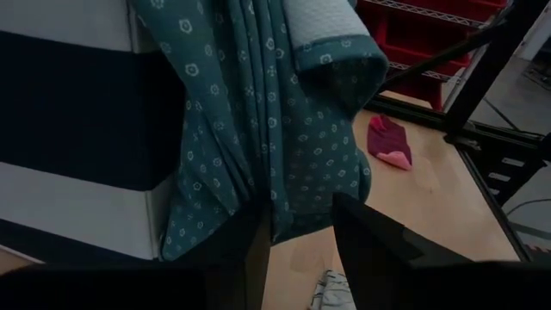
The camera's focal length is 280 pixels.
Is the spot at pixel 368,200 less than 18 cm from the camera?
No
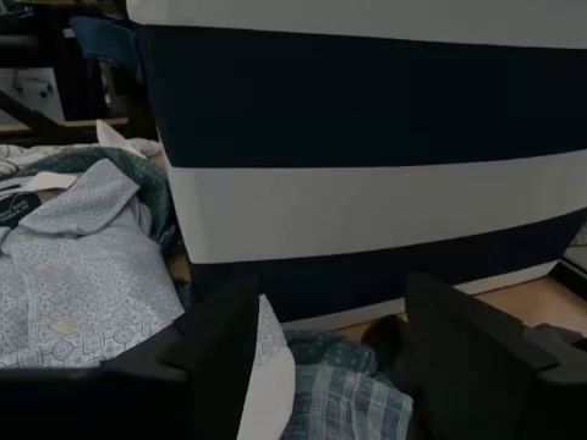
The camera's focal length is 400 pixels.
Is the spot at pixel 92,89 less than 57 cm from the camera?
No
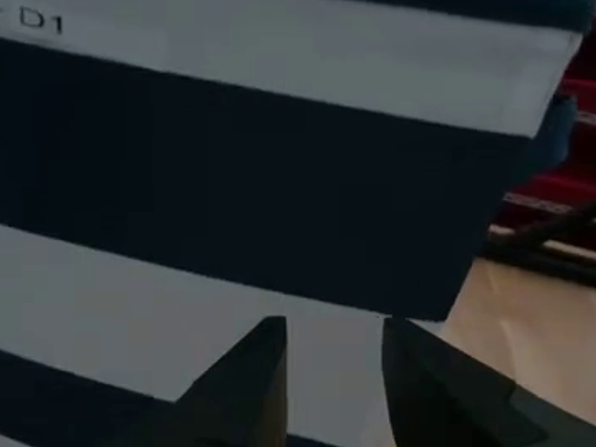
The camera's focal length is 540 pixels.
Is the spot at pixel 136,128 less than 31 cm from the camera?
Yes
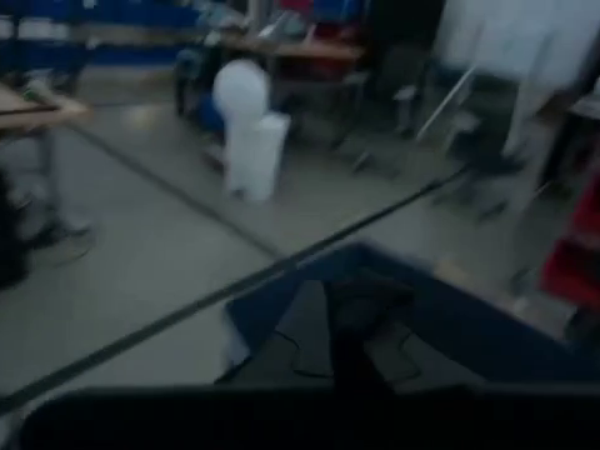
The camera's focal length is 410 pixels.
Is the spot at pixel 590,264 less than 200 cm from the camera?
Yes
